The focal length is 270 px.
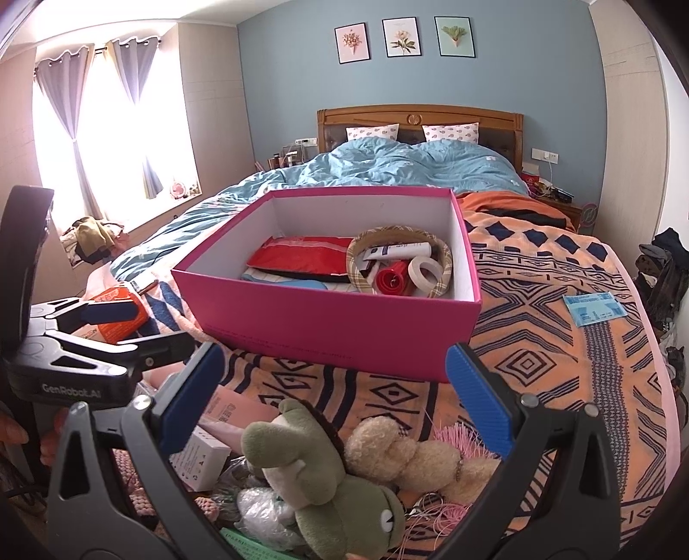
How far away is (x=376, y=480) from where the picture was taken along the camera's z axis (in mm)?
136

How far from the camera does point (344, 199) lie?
41.3cm

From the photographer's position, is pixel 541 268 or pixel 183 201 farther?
pixel 183 201

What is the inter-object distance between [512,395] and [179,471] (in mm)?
240

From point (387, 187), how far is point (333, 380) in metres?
0.282

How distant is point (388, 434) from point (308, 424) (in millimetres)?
52

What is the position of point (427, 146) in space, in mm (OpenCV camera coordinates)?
(670, -887, 1656)

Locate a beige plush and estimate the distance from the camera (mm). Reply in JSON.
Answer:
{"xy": [409, 456], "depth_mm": 138}

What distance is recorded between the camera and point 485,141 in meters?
1.623

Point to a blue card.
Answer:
[594, 308]

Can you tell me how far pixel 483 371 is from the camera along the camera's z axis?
8.2 centimetres

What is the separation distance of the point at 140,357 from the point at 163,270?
1.547 ft

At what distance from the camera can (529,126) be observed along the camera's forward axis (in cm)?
145.6

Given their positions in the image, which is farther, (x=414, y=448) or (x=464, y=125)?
(x=464, y=125)

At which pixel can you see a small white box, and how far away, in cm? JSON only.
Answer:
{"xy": [202, 461], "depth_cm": 14.9}

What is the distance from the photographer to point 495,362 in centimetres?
23.2

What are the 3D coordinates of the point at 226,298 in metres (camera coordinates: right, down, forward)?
(-0.105, 0.026, 0.245)

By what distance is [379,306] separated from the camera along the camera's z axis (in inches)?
7.53

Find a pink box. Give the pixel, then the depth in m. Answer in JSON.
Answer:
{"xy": [336, 318], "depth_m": 0.213}

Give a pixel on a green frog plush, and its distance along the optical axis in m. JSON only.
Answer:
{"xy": [318, 482], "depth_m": 0.114}

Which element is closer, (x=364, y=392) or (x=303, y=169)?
(x=364, y=392)

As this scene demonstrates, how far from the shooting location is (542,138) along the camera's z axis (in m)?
1.444
